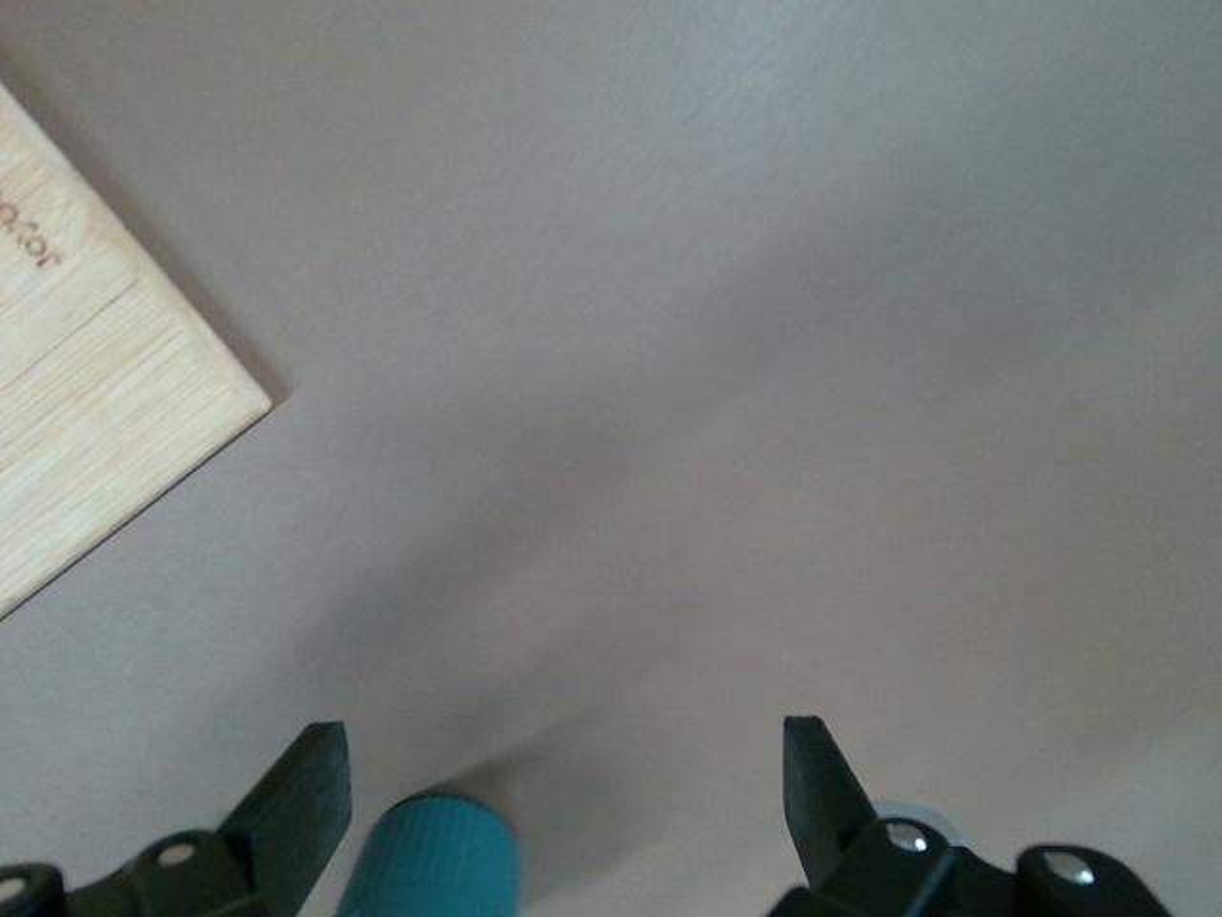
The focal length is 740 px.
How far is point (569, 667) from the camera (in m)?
0.335
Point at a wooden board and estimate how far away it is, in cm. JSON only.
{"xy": [121, 390], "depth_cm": 28.8}
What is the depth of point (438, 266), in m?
0.292
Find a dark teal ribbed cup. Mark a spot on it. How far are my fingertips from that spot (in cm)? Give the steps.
Where the fingertips would meet: at (566, 730), depth ≈ 16.4 cm
Dark teal ribbed cup: at (440, 858), depth ≈ 30.3 cm
Ahead = object depth - fingertip depth = 30.3 - 16.4 = 13.9 cm
Right of the fingertips ≈ -6.2 cm
Down from the fingertips ≈ 10.4 cm
Straight-line distance = √(ahead² + right² + down²) = √(13.9² + (-6.2)² + 10.4²) = 18.4 cm
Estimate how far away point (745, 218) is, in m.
0.293
